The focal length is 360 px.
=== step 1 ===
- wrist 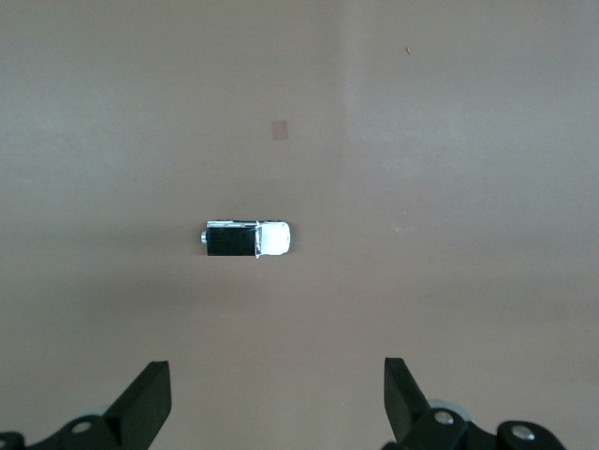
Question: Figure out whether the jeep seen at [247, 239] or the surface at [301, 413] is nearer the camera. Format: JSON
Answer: {"answer": "jeep seen at [247, 239]"}

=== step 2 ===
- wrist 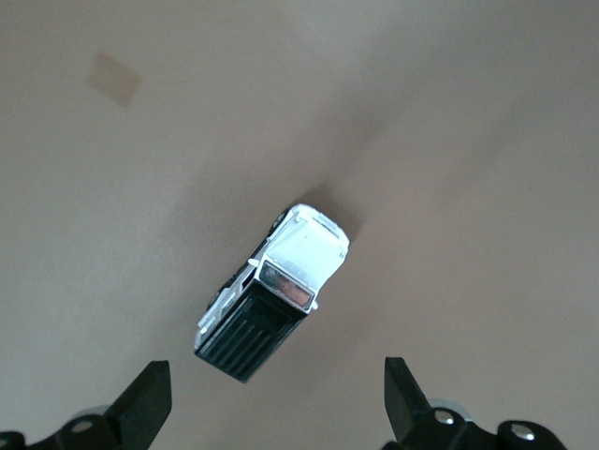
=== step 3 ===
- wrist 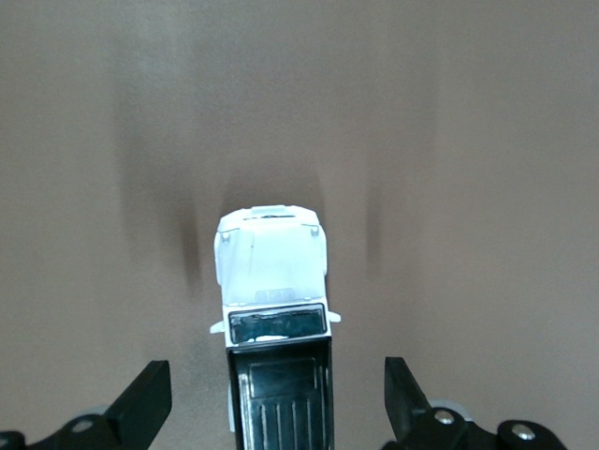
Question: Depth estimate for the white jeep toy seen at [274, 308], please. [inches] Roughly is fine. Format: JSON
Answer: {"answer_in": 6}

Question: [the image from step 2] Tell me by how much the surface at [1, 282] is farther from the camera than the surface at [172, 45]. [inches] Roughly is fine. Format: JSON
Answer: {"answer_in": 2}

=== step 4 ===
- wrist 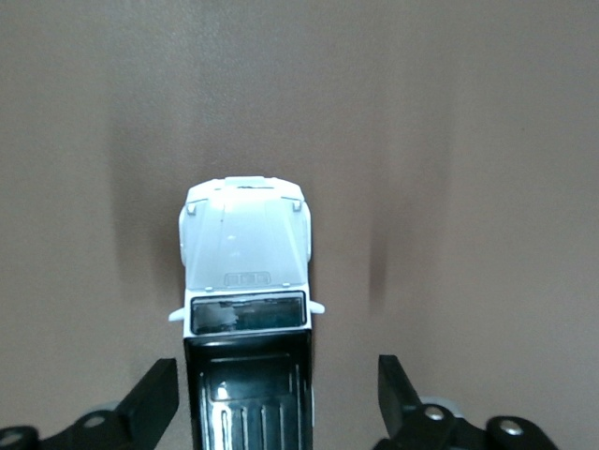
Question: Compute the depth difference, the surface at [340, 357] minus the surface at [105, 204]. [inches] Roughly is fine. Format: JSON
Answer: {"answer_in": 1}

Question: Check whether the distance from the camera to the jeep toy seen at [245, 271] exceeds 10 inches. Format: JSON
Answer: {"answer": false}

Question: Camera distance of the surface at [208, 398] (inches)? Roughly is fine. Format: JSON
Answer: {"answer_in": 5}

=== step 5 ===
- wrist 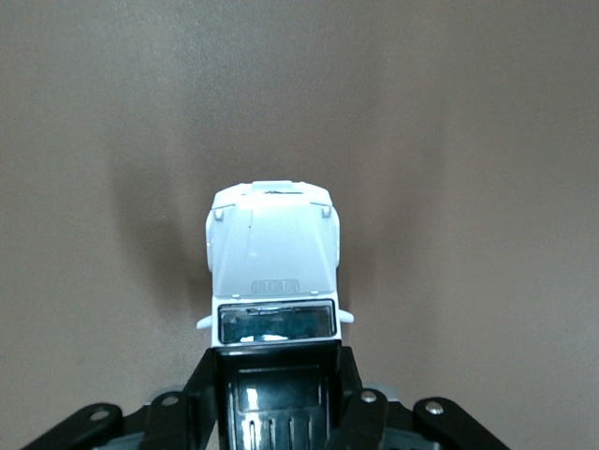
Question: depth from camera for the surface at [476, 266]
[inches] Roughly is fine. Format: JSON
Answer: {"answer_in": 7}

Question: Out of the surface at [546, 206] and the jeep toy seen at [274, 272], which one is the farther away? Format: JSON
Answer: {"answer": "surface at [546, 206]"}

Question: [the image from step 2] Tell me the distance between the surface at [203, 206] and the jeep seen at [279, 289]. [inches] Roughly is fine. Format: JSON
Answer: {"answer_in": 3}

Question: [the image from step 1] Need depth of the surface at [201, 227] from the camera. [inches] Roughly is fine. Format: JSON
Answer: {"answer_in": 23}

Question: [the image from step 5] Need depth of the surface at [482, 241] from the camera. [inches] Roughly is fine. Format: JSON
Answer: {"answer_in": 7}

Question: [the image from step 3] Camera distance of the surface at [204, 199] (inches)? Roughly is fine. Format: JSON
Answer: {"answer_in": 7}

